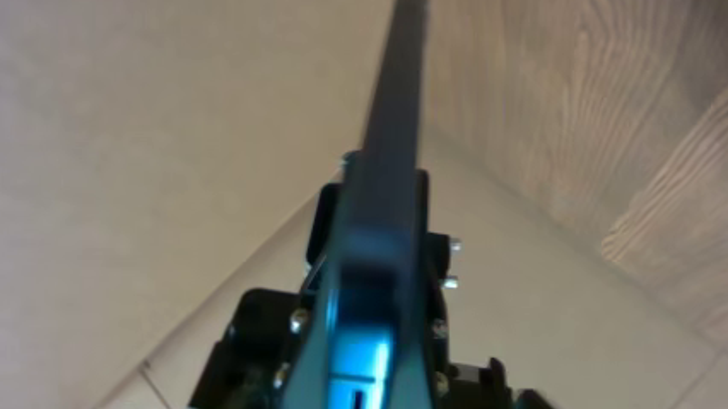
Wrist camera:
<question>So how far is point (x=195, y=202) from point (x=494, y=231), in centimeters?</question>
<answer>Approximately 49.2cm.</answer>
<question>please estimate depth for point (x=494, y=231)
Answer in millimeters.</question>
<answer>About 931mm from the camera.</answer>
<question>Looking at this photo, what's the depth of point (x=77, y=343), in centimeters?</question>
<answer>Roughly 71.7cm.</answer>
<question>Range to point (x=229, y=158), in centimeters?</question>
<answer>68.1cm.</answer>
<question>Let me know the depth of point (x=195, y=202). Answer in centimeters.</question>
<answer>69.3cm.</answer>
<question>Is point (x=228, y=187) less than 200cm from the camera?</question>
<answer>Yes</answer>
